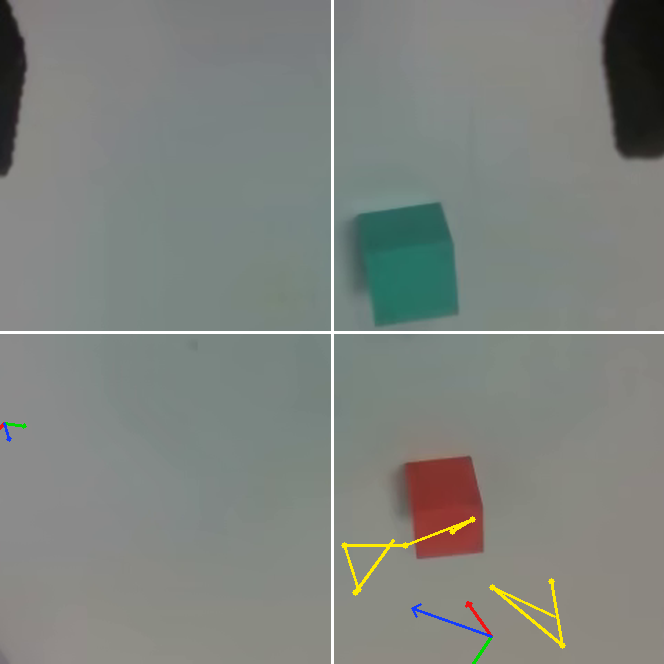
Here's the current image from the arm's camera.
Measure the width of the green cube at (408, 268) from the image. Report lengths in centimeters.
About 4.2 cm.

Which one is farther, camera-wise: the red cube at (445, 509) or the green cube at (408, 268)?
The red cube.

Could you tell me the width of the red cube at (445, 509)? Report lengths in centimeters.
About 4.1 cm.

